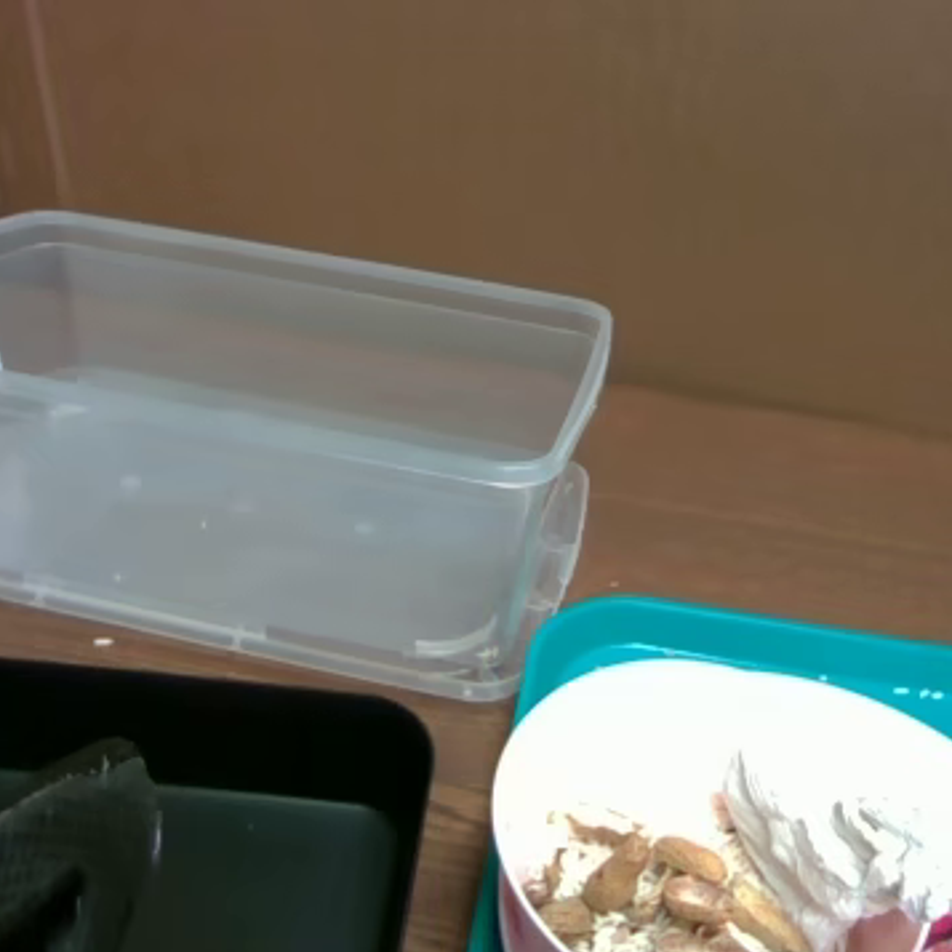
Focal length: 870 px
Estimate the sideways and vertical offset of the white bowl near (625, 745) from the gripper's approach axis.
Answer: It's 1.9 centimetres to the right and 13.8 centimetres down.
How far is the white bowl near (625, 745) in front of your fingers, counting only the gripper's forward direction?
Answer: Roughly 15.6 centimetres.
